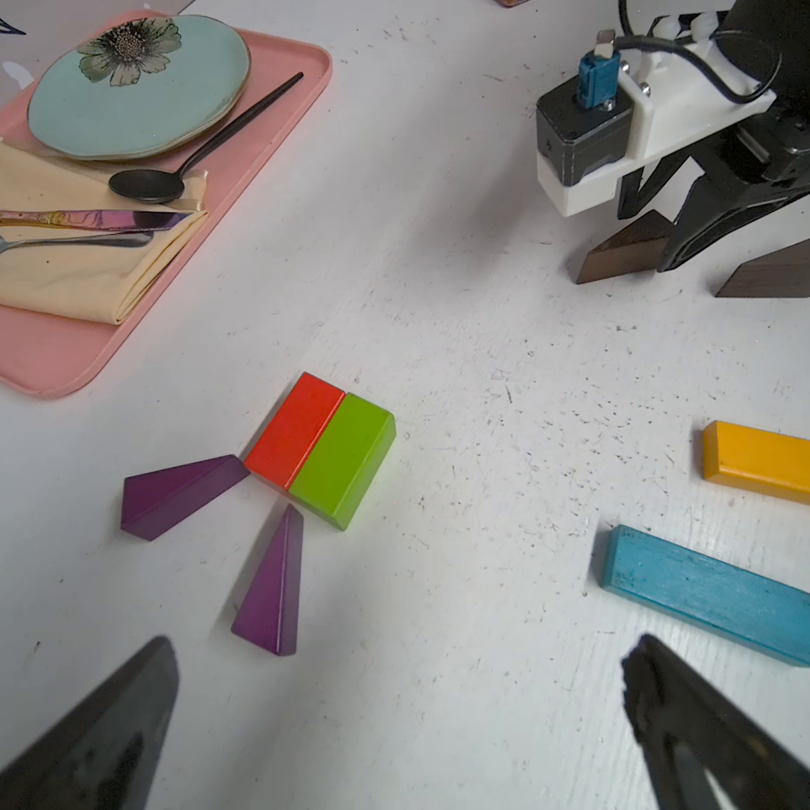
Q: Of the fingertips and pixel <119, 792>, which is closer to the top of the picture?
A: The fingertips
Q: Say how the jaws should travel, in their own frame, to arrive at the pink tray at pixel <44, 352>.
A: 243 mm left, 28 mm down and 228 mm forward
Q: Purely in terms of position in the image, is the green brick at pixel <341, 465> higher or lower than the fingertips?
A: Higher
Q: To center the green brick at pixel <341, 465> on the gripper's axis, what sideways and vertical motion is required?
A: 30 mm left and 49 mm down
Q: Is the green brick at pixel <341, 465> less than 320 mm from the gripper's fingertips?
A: Yes
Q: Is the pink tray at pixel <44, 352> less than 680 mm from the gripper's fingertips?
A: Yes
